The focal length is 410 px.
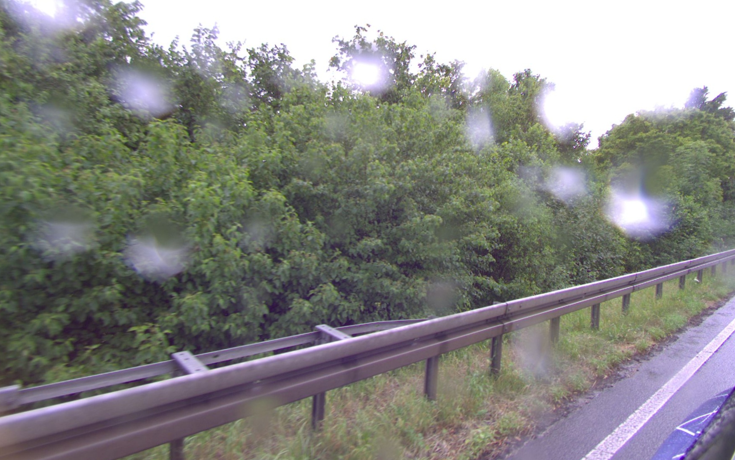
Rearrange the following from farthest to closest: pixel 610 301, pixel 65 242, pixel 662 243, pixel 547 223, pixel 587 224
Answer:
1. pixel 662 243
2. pixel 587 224
3. pixel 547 223
4. pixel 610 301
5. pixel 65 242

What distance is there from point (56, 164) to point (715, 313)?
32.3 feet

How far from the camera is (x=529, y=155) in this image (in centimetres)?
1195

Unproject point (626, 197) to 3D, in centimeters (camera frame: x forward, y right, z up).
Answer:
(1330, 816, 99)

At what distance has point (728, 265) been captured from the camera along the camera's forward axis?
13.6m

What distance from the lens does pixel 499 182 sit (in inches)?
321

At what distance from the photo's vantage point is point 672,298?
8.56m

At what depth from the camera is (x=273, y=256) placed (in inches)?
168

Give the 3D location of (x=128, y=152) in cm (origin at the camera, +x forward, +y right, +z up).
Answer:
(457, -268, 83)

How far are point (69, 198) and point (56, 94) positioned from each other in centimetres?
274

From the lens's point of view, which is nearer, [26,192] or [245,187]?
[26,192]

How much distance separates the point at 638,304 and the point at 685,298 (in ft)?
3.91

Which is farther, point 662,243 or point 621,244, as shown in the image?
point 662,243

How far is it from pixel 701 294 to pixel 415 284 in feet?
20.6

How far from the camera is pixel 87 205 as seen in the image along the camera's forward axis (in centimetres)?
324

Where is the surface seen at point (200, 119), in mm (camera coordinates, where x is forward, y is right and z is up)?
(6235, -2554, 1616)

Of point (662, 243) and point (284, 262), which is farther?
point (662, 243)

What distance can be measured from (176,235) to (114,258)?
0.56m

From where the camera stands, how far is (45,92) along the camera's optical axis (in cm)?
486

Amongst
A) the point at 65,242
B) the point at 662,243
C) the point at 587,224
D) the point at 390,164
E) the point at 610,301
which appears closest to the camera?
the point at 65,242

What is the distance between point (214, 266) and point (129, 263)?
683 mm

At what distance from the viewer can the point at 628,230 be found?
1206 centimetres

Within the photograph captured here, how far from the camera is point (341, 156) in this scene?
476 cm
